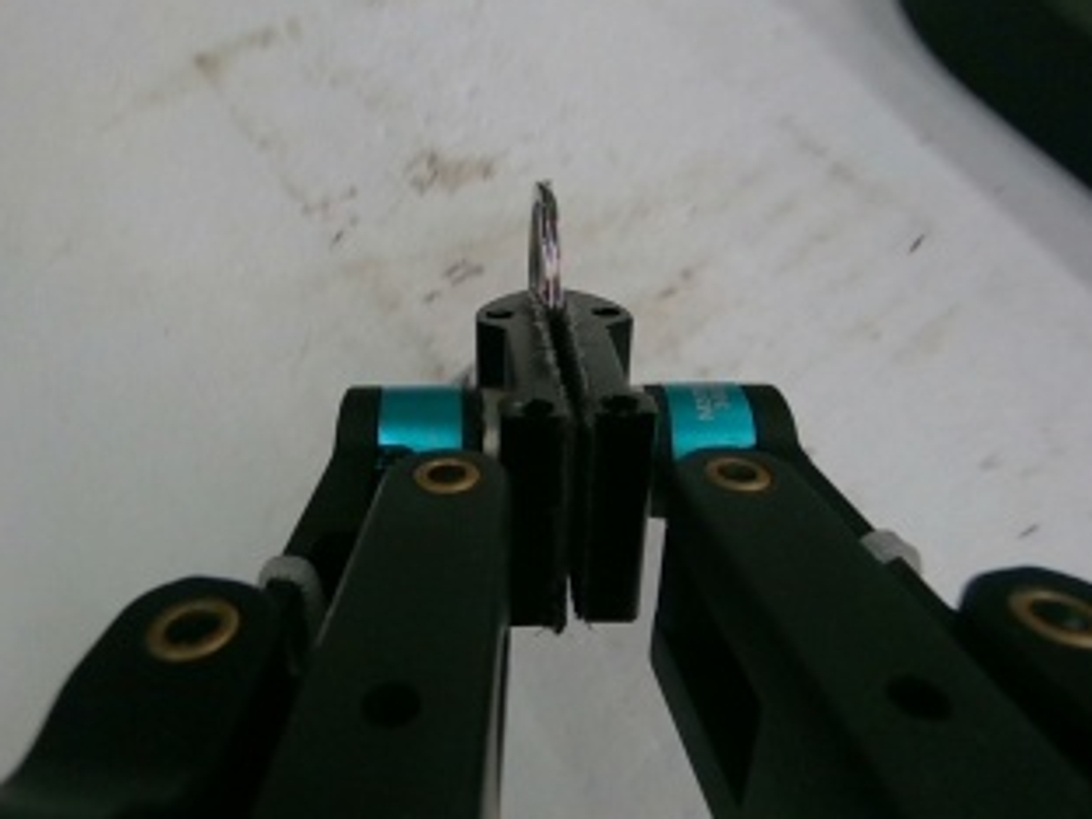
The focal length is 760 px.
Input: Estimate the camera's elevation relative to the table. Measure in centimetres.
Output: The camera is at 14.2 cm.
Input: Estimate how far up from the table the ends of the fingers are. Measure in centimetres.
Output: The tips are 3.9 cm up.
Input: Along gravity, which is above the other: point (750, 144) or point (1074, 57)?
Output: Point (1074, 57) is higher.
